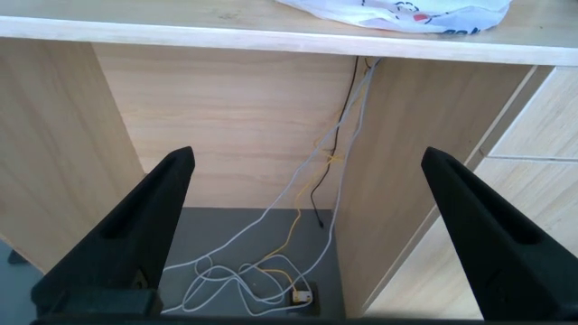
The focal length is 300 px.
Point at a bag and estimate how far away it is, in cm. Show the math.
Pixel: (416, 16)
Opposite edges: (317, 17), (503, 17)
Apparent size = 503 - 317 = 186 px
True size: about 17.2 cm
Distance from the camera = focal length * true size / apparent size = 300 * 17.2 / 186 = 27.7 cm
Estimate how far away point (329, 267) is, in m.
1.000
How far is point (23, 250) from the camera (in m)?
0.509
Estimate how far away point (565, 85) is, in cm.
28.2
